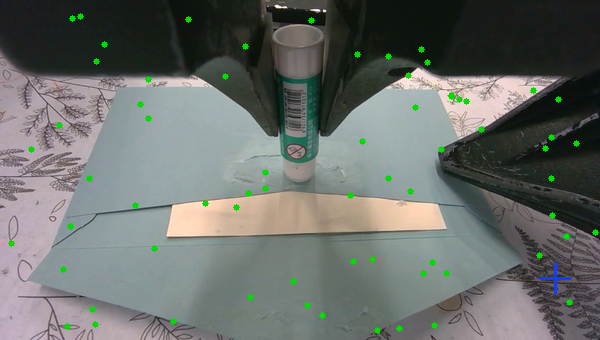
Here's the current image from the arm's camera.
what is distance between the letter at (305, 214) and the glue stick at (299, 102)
0.060 m.
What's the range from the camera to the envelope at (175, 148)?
0.176 m.
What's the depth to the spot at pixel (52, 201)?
0.152 m.
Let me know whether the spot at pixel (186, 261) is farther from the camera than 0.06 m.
Yes.
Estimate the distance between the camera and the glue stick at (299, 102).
0.124 m.
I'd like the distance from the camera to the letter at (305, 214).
0.157 m.
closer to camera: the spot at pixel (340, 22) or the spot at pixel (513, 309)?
The spot at pixel (340, 22).
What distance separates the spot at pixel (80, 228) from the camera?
0.145 m.
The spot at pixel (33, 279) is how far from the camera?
0.131 m.
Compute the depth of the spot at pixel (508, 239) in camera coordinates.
0.157 m.
